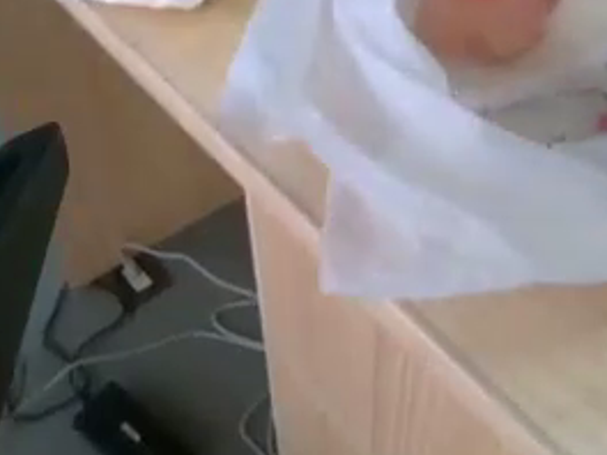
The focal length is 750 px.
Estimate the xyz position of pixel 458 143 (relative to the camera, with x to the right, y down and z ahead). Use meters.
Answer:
(0.048, -0.026, 0.236)

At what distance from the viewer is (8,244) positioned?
97mm

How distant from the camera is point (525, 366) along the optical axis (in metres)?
0.264

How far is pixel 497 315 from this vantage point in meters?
0.276

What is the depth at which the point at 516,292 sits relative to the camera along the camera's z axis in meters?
0.280

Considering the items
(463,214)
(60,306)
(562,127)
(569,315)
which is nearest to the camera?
(463,214)

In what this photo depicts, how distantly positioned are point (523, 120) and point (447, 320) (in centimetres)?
10.3

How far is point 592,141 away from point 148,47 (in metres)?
0.221

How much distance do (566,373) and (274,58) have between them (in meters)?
0.148

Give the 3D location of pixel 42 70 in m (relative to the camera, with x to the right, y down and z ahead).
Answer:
(-0.397, -0.238, 1.131)

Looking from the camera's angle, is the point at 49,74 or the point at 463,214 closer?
the point at 463,214

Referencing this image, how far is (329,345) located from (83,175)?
1006 millimetres

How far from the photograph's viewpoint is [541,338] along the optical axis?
270 mm

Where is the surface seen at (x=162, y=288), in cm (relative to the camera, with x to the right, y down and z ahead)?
(-26.2, 11.3, 140.0)

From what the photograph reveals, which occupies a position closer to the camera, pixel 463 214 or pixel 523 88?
pixel 463 214

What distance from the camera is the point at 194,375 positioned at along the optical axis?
4.210ft

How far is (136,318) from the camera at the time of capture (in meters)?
1.363

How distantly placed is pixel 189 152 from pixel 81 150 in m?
0.209

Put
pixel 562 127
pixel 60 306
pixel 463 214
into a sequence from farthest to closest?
1. pixel 60 306
2. pixel 562 127
3. pixel 463 214

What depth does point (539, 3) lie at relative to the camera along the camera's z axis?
336mm

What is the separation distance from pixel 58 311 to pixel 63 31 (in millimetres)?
538

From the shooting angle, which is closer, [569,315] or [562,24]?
[569,315]

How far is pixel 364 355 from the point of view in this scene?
1.124ft
